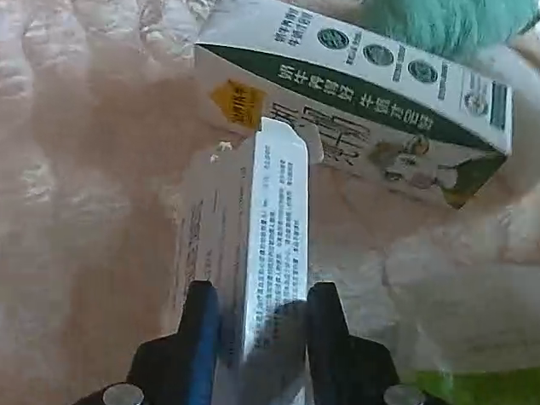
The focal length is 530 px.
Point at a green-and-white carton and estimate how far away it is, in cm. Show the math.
Pixel: (397, 116)
Edge pixels: (197, 41), (507, 157)
Size in pixels = √((507 − 197)² + (157 − 41)²) = 331 px
Physical size ≈ 11.9 cm
Distance = focal length × physical size / size in pixels = 530 × 11.9 / 331 = 19.1 cm
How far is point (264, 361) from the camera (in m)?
0.116
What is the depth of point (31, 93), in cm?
22.0
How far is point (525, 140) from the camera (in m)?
0.202
